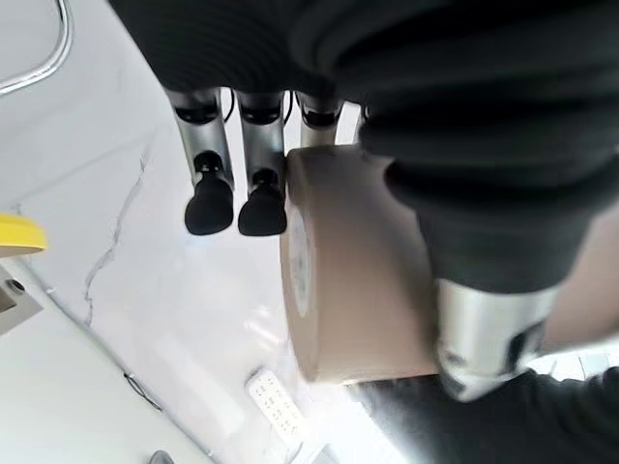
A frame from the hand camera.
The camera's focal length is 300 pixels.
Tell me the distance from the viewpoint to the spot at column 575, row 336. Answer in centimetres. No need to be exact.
~9 centimetres
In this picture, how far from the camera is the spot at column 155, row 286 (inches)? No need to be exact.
~25 inches
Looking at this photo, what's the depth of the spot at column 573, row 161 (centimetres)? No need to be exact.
~5 centimetres
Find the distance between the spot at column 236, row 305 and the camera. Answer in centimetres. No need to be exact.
~71 centimetres
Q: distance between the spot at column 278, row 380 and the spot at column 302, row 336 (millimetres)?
~700 millimetres
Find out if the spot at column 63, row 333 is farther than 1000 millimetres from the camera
no
